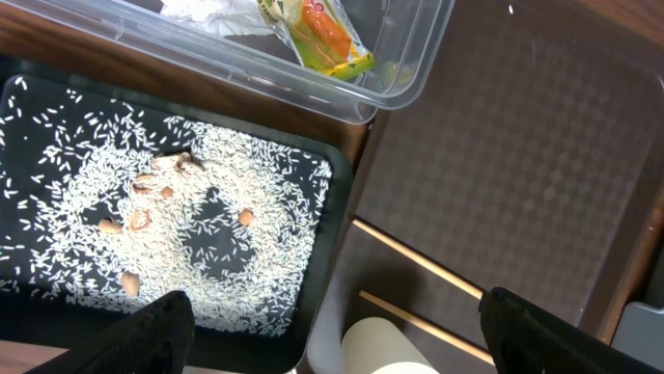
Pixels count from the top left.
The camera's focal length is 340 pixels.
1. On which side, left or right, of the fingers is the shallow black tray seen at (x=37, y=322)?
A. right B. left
B. left
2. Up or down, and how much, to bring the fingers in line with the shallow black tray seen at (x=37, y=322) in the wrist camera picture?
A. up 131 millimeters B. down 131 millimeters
B. down 131 millimeters
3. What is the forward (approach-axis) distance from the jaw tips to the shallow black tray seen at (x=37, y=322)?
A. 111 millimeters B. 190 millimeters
A. 111 millimeters
